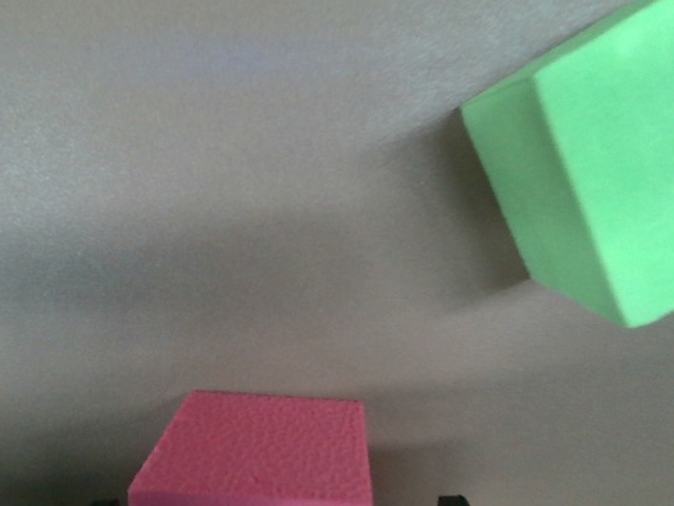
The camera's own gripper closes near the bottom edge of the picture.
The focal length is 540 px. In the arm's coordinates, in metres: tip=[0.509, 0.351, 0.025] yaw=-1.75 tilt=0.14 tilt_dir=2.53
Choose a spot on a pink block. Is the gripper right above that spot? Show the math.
Pink block: at (250, 498)
Going straight down, the gripper lands at: (282, 505)
Error right in the picture ≈ -0.003 m
Error up in the picture ≈ 0.025 m
Picture right, in the arm's axes = (cos(yaw), sin(yaw)) = (cos(-1.75), sin(-1.75)) = (-0.178, -0.984)
Picture up, in the arm's axes = (-sin(yaw), cos(yaw)) = (0.984, -0.178)
Move = error right × picture right + error up × picture up = -0.003 × (-0.178, -0.984) + 0.025 × (0.984, -0.178) = (0.025, -0.001) m
Goal = tip + move = (0.509, 0.351) + (0.025, -0.001) = (0.534, 0.350) m
Distance to move = √(0.025² + (-0.001)²) = 0.025 m
Lined up (within 0.02 m)? 0.025 ≥ 0.02, so no
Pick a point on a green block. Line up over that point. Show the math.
Green block: at (617, 146)
Going straight down, the gripper lands at: (282, 505)
Error right in the picture ≈ 0.072 m
Error up in the picture ≈ 0.102 m
Picture right, in the arm's axes = (cos(yaw), sin(yaw)) = (cos(-1.75), sin(-1.75)) = (-0.178, -0.984)
Picture up, in the arm's axes = (-sin(yaw), cos(yaw)) = (0.984, -0.178)
Move = error right × picture right + error up × picture up = 0.072 × (-0.178, -0.984) + 0.102 × (0.984, -0.178) = (0.088, -0.089) m
Goal = tip + move = (0.509, 0.351) + (0.088, -0.089) = (0.597, 0.262) m
Distance to move = √(0.088² + (-0.089)²) = 0.125 m
Lined up before moving (within 0.02 m)? 0.125 ≥ 0.02, so no
